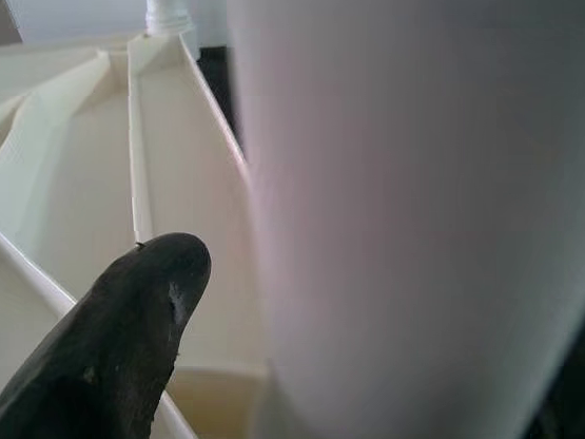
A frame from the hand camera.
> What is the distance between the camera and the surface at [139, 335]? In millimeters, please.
The surface at [139, 335] sits about 68 mm away.
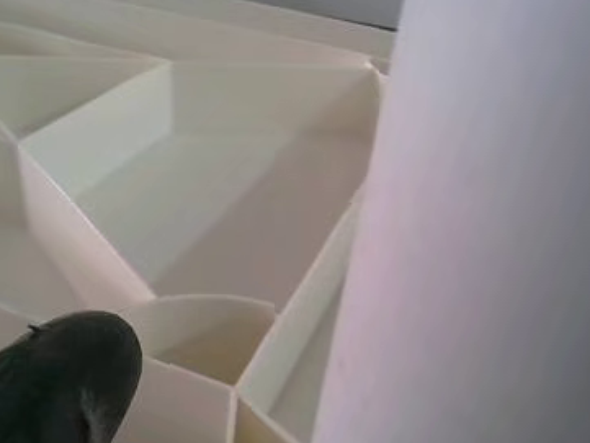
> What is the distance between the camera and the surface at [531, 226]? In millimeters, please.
The surface at [531, 226] sits about 45 mm away.
